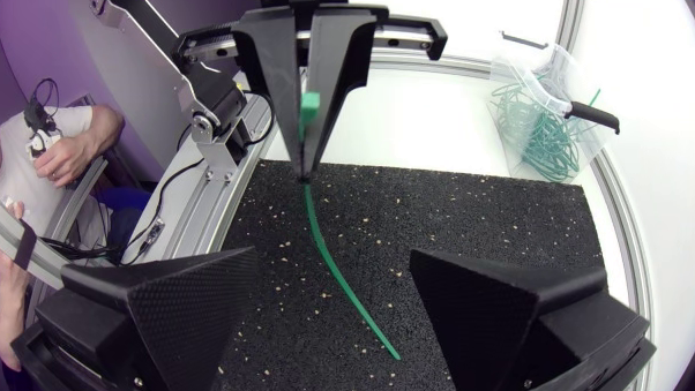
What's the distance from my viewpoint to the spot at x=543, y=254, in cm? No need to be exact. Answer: About 28 cm.
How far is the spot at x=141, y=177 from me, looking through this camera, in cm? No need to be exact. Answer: About 132 cm.
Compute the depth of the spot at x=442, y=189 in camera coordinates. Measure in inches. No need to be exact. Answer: About 14 in.
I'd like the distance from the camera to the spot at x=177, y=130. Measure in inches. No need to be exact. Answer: About 47 in.
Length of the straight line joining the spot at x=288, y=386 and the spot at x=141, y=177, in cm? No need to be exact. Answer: About 171 cm.
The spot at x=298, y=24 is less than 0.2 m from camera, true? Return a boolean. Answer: True
